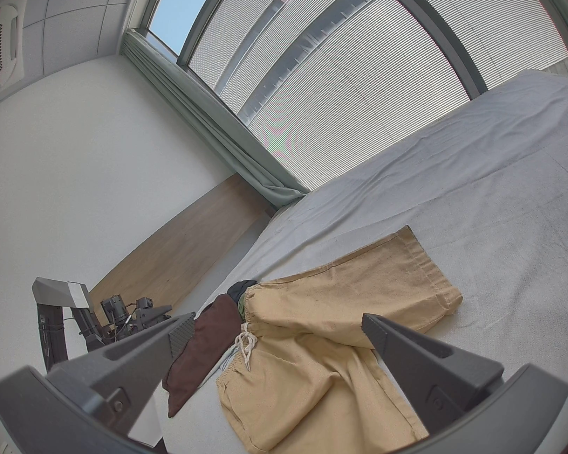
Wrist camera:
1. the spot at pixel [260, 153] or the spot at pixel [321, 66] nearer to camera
spot at pixel [321, 66]
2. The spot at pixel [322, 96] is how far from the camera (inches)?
37.4
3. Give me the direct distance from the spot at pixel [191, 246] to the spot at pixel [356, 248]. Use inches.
36.9
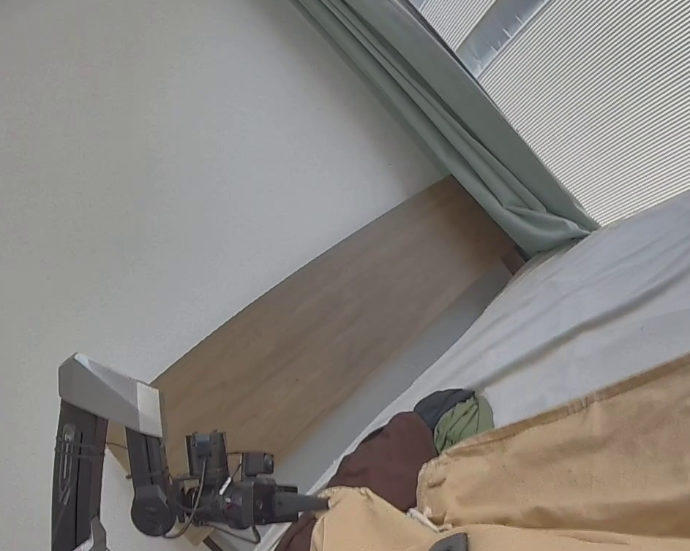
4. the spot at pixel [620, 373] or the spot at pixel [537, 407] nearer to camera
spot at pixel [620, 373]
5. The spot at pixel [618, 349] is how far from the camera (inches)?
16.9
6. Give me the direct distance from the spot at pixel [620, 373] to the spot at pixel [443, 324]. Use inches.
34.0
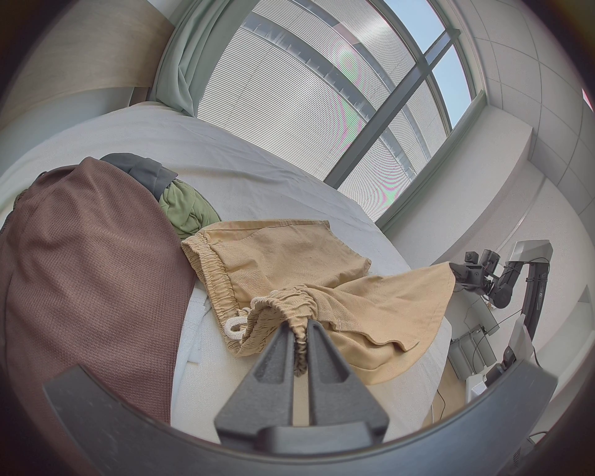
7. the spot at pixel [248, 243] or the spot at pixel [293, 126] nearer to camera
spot at pixel [248, 243]
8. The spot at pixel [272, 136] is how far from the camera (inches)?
42.0
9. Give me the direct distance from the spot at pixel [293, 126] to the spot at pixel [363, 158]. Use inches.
29.2
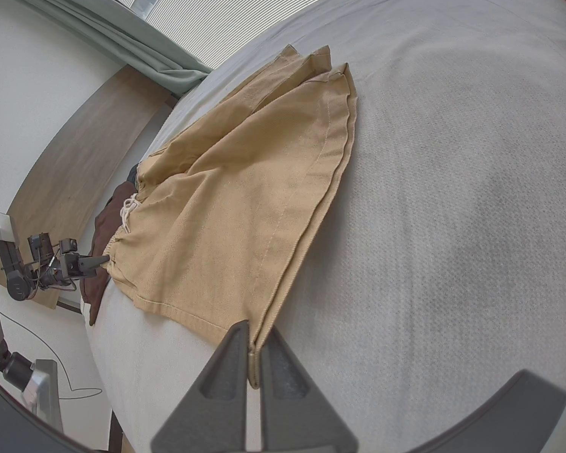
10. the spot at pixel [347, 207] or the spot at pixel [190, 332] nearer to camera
spot at pixel [347, 207]
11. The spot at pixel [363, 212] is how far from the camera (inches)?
4.4
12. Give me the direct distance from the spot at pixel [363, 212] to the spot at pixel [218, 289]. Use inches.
4.4
